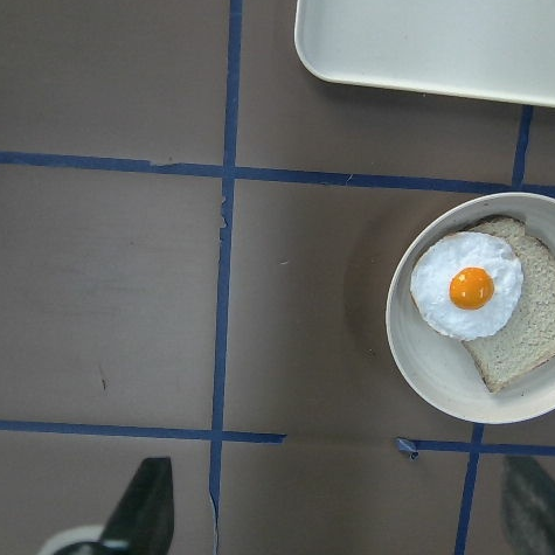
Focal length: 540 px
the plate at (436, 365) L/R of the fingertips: Right.
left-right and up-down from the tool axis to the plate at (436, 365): Right 11.7 cm, down 5.5 cm.
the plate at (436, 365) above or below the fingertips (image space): Above.
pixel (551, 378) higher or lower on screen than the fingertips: Higher.
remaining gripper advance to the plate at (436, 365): 31.6 cm.
